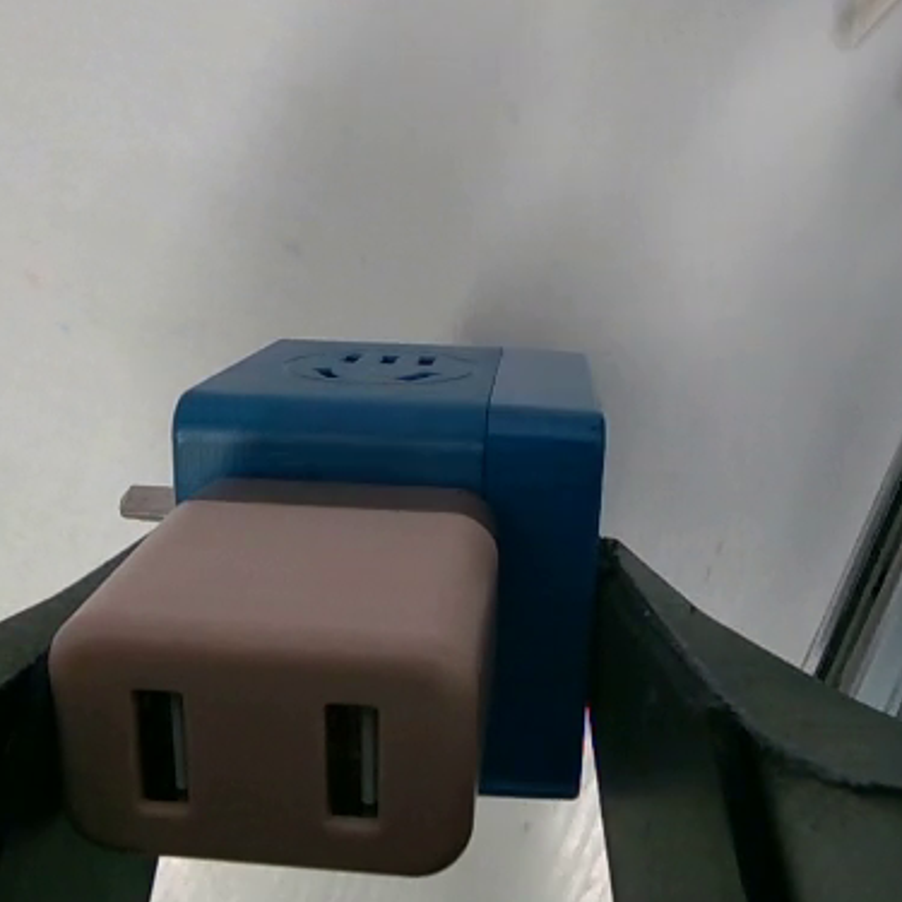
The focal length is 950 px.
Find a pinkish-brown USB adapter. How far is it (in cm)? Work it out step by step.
Pixel: (270, 684)
Edges: (51, 651), (485, 687)
Size in pixels = sqrt((485 - 51)**2 + (687 - 651)**2) = 435 px
Physical size ~ 4.1 cm
Depth = focal length * physical size / size in pixels = 950 * 4.1 / 435 = 9.0 cm
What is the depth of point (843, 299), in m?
0.263
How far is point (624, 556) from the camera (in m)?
0.132
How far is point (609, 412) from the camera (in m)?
0.266
